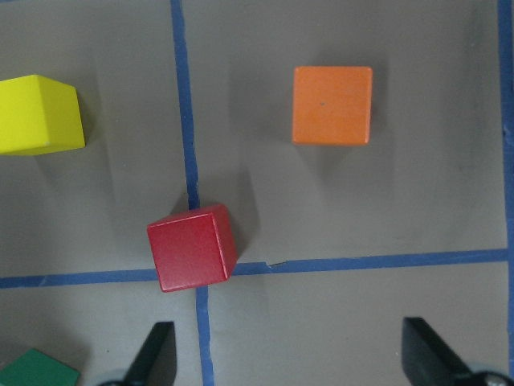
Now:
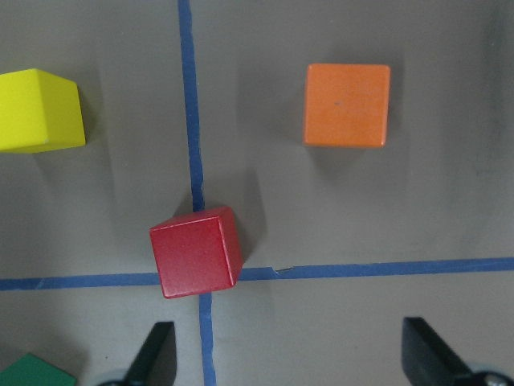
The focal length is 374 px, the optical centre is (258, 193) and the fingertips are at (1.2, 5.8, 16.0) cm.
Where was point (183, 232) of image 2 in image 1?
[179, 228]
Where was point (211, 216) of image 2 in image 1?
[205, 213]
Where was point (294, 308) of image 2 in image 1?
[287, 301]
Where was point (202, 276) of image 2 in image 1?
[198, 270]
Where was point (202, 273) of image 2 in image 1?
[198, 267]
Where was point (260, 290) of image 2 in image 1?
[254, 284]
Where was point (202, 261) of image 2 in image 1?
[197, 256]
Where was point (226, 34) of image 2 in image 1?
[217, 39]
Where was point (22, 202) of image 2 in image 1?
[25, 202]
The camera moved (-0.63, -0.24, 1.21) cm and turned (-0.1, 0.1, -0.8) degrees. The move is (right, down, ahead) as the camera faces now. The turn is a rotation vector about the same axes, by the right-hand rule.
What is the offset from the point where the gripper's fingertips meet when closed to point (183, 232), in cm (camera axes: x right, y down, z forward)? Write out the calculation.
Match in image 1: (179, 228)
Lens distortion: small
Corrected for the turn = (179, 228) rotated by (0.1, -0.1, 0.8) degrees = (178, 226)
Disparity in y = 226 - 232 = -6 px, too small to triangulate
Depth by eye ≈ 24.3 cm
Right of the camera = (x - centre x) * depth / focal length = (183 - 258) * 24.3 / 374 = -4.9 cm
Down from the camera = (y - centre y) * depth / focal length = (232 - 193) * 24.3 / 374 = 2.5 cm
From the fingertips = (right, down, depth) - fingertips = (-4.9, 2.5, 24.3) - (1.2, 5.8, 16.0) = (-6.1, -3.3, 8.3) cm
Would closing now pinch that exact spot? no
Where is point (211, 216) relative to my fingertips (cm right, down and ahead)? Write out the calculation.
Match in image 1: (205, 213)
Lens distortion: small
Corrected for the turn = (205, 213) rotated by (0.1, -0.1, 0.8) degrees = (204, 212)
Disparity in x = 204 - 211 = -7 px, too small to triangulate
Depth by eye ≈ 24.3 cm
Right of the camera = (x - centre x) * depth / focal length = (211 - 258) * 24.3 / 374 = -3.1 cm
Down from the camera = (y - centre y) * depth / focal length = (216 - 193) * 24.3 / 374 = 1.5 cm
From the fingertips = (right, down, depth) - fingertips = (-3.1, 1.5, 24.3) - (1.2, 5.8, 16.0) = (-4.3, -4.3, 8.3) cm
Would closing now pinch that exact spot? no
